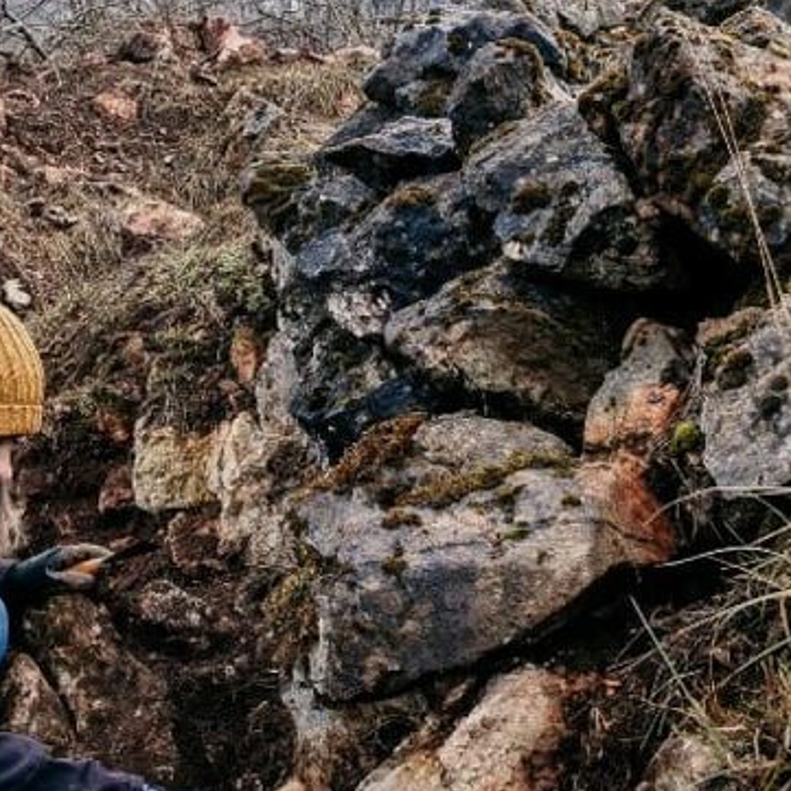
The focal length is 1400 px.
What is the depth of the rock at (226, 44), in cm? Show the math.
Endpoints: (199, 21), (258, 60)
Actual size ≈ 34.7 cm
Size in pixels = sqrt((258 - 199)^2 + (60 - 21)^2) = 71 px
Distance = focal length * actual size / size in pixels = 1400 * 34.7 / 71 = 684.2 cm
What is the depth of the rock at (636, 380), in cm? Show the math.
Endpoints: (674, 327), (605, 452)
Actual size ≈ 26.8 cm
Size in pixels = sqrt((674 - 605)^2 + (452 - 327)^2) = 143 px
Distance = focal length * actual size / size in pixels = 1400 * 26.8 / 143 = 262.4 cm
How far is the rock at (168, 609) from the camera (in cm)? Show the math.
Endpoints: (136, 592), (211, 629)
Actual size ≈ 19.8 cm
Size in pixels = sqrt((211 - 136)^2 + (629 - 592)^2) = 84 px
Distance = focal length * actual size / size in pixels = 1400 * 19.8 / 84 = 330.0 cm
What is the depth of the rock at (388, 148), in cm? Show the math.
Endpoints: (322, 161), (452, 125)
Actual size ≈ 32.8 cm
Size in pixels = sqrt((452 - 322)^2 + (161 - 125)^2) = 135 px
Distance = focal length * actual size / size in pixels = 1400 * 32.8 / 135 = 340.1 cm
